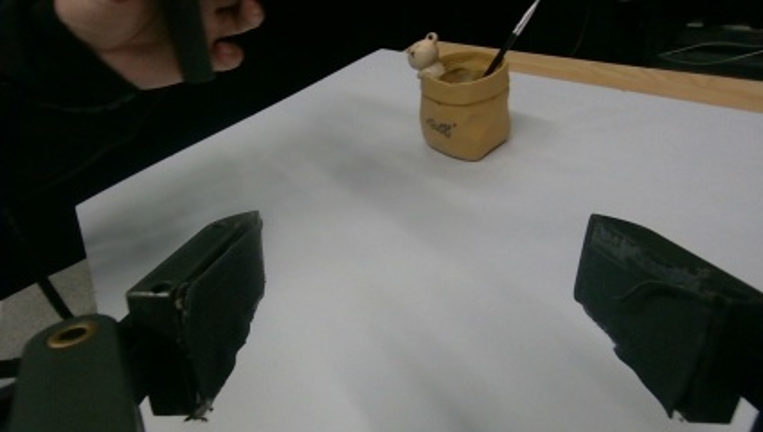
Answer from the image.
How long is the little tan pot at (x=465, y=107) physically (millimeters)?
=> 106 millimeters.
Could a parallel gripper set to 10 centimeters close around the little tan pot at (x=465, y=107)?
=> Yes.
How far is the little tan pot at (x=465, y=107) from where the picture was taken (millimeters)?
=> 326 millimeters.
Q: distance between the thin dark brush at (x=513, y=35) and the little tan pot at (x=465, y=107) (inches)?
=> 2.8 inches.
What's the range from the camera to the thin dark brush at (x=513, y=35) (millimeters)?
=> 323 millimeters.
